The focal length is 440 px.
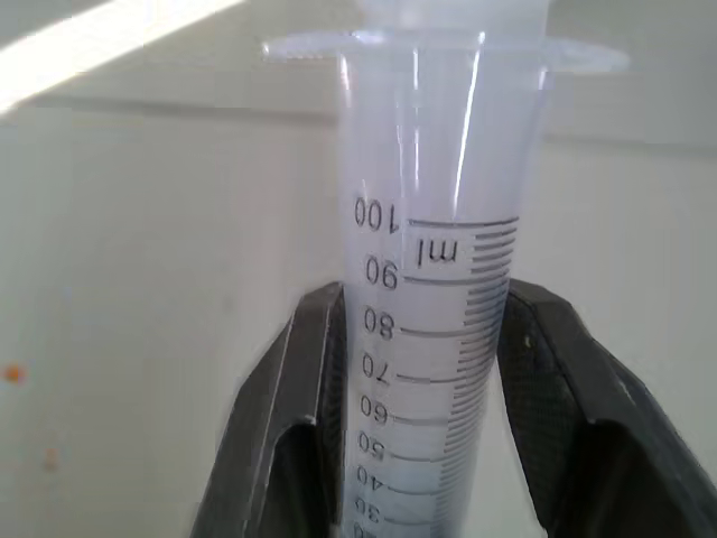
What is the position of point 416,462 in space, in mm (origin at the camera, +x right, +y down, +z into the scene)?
(12, 38, 87)

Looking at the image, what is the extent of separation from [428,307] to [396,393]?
0.062ft

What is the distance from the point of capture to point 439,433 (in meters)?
0.086

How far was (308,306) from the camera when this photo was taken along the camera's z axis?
0.262 feet

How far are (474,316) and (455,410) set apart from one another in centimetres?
2.0

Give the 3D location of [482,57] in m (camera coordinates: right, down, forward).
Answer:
(0.019, -0.032, 0.066)

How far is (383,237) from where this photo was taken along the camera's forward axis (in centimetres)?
7.4

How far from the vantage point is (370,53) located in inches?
2.73

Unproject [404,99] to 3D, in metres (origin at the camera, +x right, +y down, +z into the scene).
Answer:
(0.008, -0.026, 0.068)

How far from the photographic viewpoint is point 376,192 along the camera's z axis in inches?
2.85

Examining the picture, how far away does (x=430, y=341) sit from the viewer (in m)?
0.078

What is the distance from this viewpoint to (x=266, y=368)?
0.066 metres

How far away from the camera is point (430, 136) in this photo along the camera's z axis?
68mm

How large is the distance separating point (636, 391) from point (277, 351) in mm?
52

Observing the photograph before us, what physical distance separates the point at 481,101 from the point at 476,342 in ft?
0.135

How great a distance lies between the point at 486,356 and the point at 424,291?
21mm

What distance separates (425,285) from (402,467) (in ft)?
0.130

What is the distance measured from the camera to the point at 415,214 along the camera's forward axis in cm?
7.1
